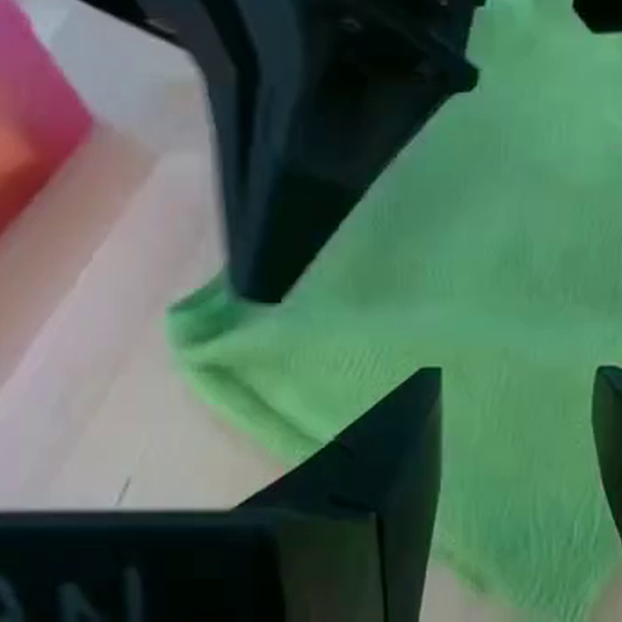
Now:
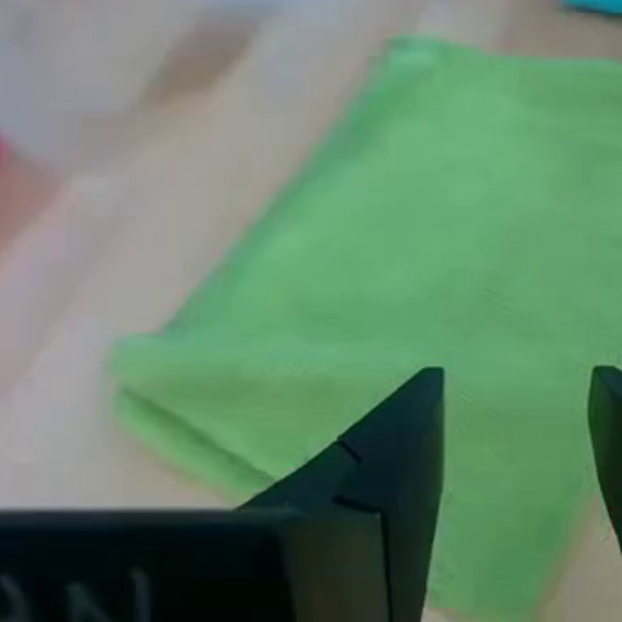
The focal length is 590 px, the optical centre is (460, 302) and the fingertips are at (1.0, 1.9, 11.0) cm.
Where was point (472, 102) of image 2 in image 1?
[581, 55]
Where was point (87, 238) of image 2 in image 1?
[184, 219]
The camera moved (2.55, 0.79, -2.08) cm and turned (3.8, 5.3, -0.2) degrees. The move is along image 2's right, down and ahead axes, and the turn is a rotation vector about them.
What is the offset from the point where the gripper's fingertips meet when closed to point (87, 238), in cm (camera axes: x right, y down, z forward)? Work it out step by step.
Same point in image 1: (184, 219)
Lens distortion: small
With the camera's turn undone = (184, 219) rotated by (-3.8, -5.3, 0.2) degrees = (117, 254)
Parallax in x = 117 - 87 = 30 px
Pixels from centre = 117 - 460 = -343 px
Depth = (focal length × move right - pixels from centre × move ahead) / parallax = (590 × 2.55 - (-343) × (-2.08)) / 30 = (1504.5 - 713.44) / 30 = 791.06 / 30 = 26.4 cm
Right of the camera ≈ -16.9 cm
Down from the camera ≈ -2.9 cm
Offset = (right, down, depth) - fingertips = (-16.9, -2.9, 26.4) - (1.0, 1.9, 11.0) = (-17.9, -4.8, 15.4) cm
Between the fingers? no
